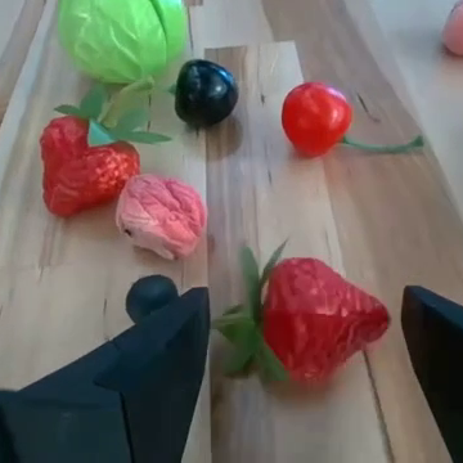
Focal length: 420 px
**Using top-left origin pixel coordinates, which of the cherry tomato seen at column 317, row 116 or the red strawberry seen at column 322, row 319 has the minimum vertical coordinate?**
The cherry tomato

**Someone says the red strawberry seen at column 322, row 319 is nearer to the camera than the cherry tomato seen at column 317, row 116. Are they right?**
Yes

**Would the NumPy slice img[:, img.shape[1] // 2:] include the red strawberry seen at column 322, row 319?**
Yes

